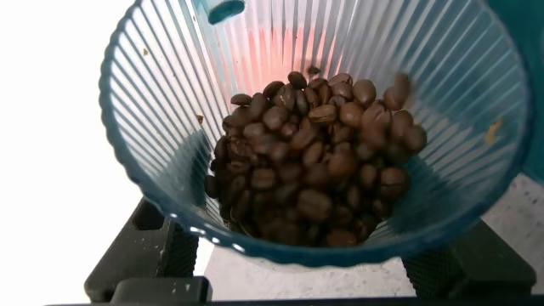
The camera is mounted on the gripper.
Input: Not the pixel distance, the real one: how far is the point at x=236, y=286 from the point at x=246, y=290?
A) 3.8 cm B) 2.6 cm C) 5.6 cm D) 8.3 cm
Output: C
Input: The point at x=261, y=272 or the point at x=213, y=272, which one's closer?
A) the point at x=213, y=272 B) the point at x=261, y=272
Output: B
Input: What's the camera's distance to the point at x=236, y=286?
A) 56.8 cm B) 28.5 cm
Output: A
